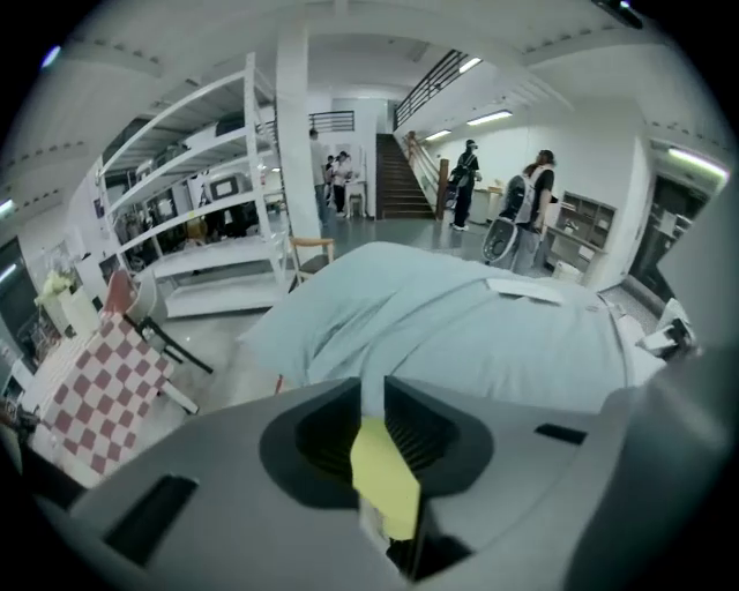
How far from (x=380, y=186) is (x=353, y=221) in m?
0.897

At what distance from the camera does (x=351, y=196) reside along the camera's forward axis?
371.8cm

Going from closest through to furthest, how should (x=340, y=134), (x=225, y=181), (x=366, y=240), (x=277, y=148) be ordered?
(x=225, y=181)
(x=277, y=148)
(x=366, y=240)
(x=340, y=134)

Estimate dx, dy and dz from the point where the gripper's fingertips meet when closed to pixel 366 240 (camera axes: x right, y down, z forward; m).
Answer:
(-0.068, -0.790, 2.249)

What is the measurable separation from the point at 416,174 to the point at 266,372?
558.4 cm

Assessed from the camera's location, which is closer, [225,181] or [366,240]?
[225,181]

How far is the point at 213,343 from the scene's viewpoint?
1.200 meters

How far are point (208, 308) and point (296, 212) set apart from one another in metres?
1.281

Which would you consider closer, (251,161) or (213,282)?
(251,161)

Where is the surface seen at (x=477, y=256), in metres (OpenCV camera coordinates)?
(1.440, -0.501, 2.129)

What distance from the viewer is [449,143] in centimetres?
394.4

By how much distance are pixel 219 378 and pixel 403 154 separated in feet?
22.537

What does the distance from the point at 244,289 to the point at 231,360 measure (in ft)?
2.638

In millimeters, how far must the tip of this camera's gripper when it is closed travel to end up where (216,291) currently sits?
2263

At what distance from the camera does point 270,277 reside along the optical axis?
1.763 meters

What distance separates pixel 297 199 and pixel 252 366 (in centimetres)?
145.6

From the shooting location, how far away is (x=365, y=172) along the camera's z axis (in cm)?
340.5

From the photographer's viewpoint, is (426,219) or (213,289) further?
(426,219)

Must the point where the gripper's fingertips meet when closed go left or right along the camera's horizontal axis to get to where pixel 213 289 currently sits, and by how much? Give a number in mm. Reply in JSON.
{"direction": "left", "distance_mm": 1830}

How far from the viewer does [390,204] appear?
371.9 cm

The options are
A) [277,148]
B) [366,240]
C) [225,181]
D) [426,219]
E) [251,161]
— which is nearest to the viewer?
[251,161]

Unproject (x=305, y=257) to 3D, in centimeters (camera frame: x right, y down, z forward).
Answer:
(-67.7, -37.1, 172.5)

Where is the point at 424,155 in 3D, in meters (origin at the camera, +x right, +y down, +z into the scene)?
(1.428, -3.717, 3.852)

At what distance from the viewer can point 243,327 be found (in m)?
1.383

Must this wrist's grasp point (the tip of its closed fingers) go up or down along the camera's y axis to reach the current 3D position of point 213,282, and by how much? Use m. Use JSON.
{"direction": "up", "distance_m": 0.197}

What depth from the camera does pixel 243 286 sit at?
162.9 centimetres

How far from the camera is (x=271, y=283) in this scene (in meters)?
1.671
